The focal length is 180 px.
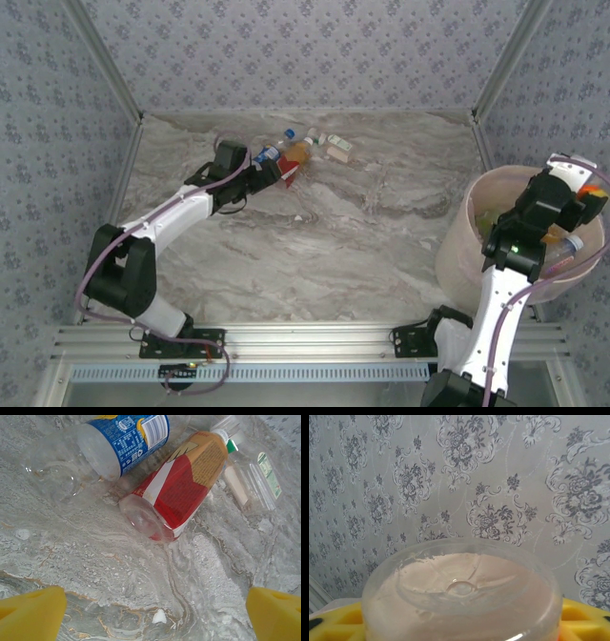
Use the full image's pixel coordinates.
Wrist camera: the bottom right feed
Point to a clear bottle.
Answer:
(461, 589)

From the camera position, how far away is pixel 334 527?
362mm

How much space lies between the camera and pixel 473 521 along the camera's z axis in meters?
0.20

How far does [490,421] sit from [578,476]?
0.09m

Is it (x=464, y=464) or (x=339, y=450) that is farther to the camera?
(x=339, y=450)

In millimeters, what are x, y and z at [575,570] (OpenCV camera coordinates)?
(102, 37, 160)

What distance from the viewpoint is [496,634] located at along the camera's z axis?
0.06 m

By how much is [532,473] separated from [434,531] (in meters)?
0.13

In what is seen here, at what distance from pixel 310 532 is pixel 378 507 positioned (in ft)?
0.94

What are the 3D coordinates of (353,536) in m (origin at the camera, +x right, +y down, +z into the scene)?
(-0.196, 0.015, 0.335)

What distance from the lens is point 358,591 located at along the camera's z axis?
1.299ft

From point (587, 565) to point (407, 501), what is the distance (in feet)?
0.68

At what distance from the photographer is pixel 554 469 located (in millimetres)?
145

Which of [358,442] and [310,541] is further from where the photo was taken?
[310,541]

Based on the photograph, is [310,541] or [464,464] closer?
[464,464]

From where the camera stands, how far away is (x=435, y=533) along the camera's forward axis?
0.756ft

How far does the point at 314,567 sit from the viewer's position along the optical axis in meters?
0.48

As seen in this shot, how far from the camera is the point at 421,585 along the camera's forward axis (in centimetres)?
8.3
